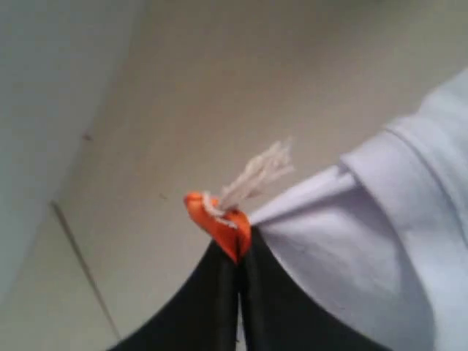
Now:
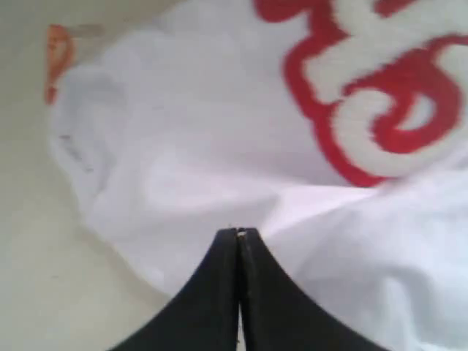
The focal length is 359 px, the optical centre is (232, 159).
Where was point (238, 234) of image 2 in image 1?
on the gripper
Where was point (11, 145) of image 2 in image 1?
[189, 154]
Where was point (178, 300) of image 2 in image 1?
on the gripper
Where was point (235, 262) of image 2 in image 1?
on the gripper
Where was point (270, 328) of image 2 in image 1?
on the gripper
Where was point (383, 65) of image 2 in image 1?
out of view
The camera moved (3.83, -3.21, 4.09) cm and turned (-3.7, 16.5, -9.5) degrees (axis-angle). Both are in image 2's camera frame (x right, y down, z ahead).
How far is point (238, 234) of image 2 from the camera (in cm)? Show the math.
Match in image 1: it moves with the camera, so can't triangulate
Estimated depth ≈ 11.0 cm
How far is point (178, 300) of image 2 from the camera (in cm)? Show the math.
Match in image 1: it moves with the camera, so can't triangulate
Estimated depth ≈ 7.6 cm
